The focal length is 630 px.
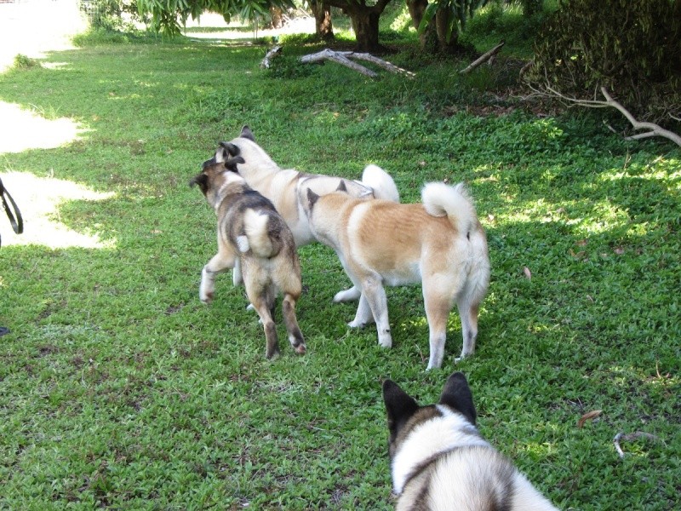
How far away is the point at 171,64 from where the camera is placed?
66.7 feet

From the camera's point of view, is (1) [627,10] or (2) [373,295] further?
(1) [627,10]

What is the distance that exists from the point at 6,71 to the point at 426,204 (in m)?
18.1

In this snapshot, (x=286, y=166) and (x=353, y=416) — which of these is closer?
(x=353, y=416)

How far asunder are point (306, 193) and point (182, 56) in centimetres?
1808

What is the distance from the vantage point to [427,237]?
16.0 feet

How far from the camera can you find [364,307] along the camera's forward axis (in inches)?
228

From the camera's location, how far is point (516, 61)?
1441 cm

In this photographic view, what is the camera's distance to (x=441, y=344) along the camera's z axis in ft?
16.3

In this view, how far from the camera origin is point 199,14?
1189cm

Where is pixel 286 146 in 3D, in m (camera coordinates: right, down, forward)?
(-0.98, -1.99, 11.50)

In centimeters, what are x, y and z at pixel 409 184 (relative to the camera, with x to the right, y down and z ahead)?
(103, -105, 937)

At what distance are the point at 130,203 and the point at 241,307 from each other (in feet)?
11.8

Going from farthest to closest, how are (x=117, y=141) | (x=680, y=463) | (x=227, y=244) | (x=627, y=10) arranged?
(x=117, y=141) > (x=627, y=10) > (x=227, y=244) > (x=680, y=463)

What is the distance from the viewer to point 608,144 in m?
9.95

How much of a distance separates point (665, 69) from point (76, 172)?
31.6 ft

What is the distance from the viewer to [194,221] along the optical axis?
329 inches

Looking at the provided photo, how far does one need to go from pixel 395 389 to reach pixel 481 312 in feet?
10.0

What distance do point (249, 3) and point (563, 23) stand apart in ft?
17.9

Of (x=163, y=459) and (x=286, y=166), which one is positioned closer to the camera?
(x=163, y=459)

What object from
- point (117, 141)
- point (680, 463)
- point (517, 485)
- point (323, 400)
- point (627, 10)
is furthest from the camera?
point (117, 141)

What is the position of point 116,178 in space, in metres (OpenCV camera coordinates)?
(-3.56, -1.22, 10.04)

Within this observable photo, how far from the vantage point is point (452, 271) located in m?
4.74
